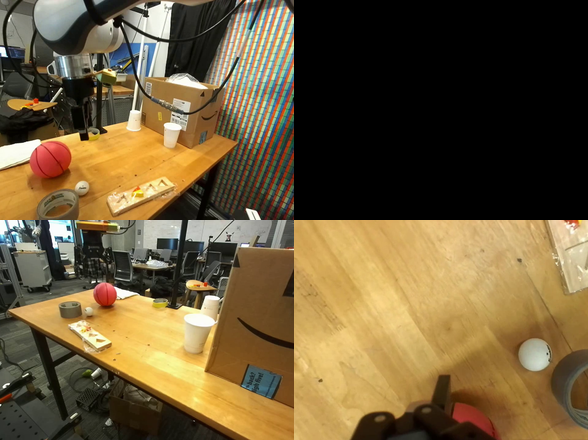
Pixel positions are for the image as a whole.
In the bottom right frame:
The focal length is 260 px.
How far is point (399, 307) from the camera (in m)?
0.329
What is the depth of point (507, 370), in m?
0.342
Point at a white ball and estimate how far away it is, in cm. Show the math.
Position in the image: (534, 354)
Edge pixels: (517, 354), (552, 354)
Size in the image = 552 − 517 = 35 px
Physical size ≈ 4.0 cm
Distance from the camera = focal length × physical size / size in the image = 260 × 4.0 / 35 = 29.7 cm
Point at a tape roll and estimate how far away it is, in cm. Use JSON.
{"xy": [560, 379], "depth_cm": 31.0}
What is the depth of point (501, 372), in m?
0.342
